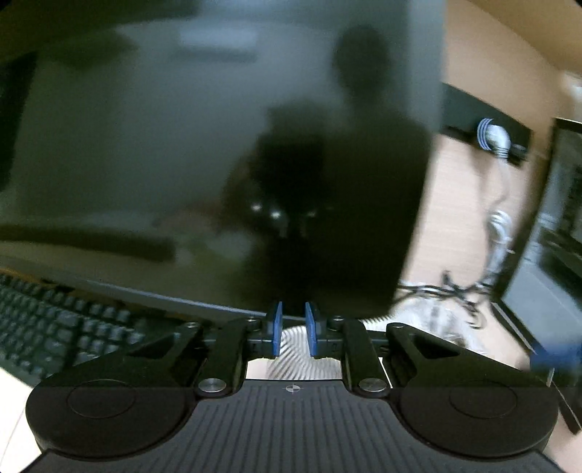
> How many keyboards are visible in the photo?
There is one keyboard visible.
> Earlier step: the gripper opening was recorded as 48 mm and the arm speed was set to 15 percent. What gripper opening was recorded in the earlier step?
48 mm
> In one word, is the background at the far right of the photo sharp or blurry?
Blurry
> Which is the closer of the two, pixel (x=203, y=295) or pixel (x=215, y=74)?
Pixel (x=215, y=74)
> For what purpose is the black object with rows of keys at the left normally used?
Typing on a computer
